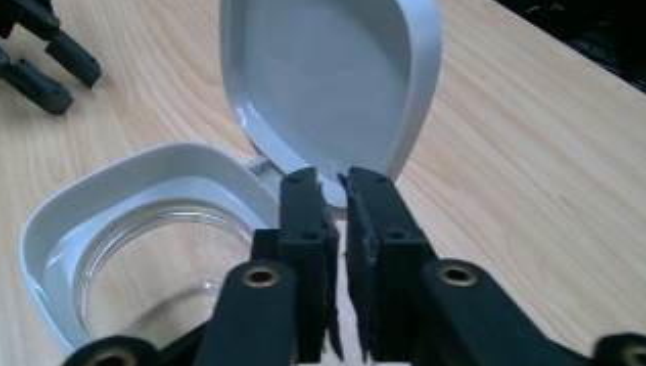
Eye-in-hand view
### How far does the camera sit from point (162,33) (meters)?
0.385 m from the camera.

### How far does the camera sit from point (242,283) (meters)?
0.069 m from the camera.

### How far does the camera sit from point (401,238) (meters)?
0.080 m from the camera.

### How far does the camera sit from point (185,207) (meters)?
0.173 m from the camera.

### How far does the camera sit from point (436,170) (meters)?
0.319 m from the camera.

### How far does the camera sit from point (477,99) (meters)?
0.383 m from the camera.

